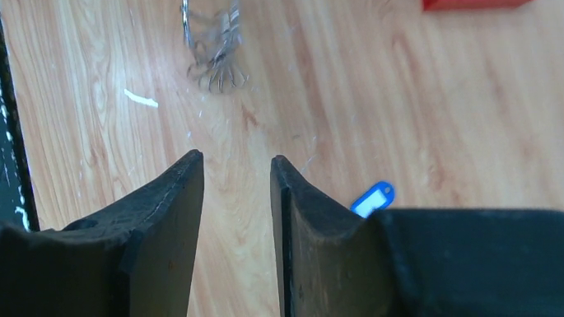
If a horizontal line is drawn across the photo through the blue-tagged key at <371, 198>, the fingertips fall above it.
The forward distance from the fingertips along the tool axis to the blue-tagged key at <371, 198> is 6.5cm.
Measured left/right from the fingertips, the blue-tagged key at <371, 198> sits 11.5cm right.
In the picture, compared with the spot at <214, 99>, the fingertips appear lower.
